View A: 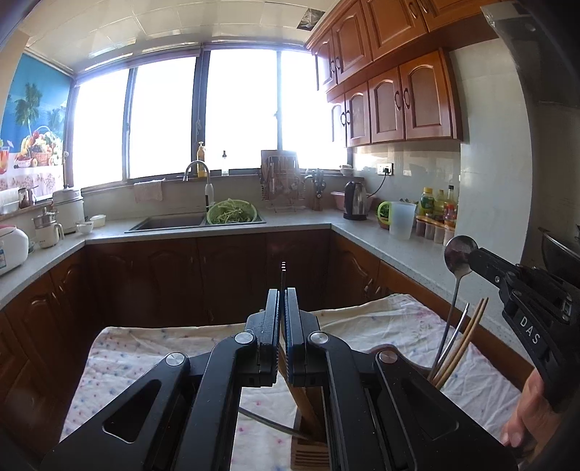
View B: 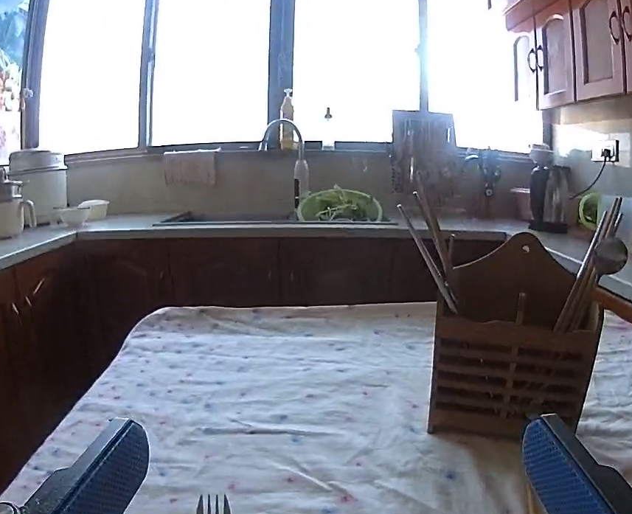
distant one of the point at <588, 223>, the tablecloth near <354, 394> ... the point at <588, 223>
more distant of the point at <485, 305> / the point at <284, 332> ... the point at <284, 332>
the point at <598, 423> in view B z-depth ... 0.379 m
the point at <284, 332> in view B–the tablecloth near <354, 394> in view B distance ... 0.194 m
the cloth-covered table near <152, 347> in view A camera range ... 0.363 m
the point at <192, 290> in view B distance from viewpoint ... 1.436 m
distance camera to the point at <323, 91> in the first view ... 1.409 m
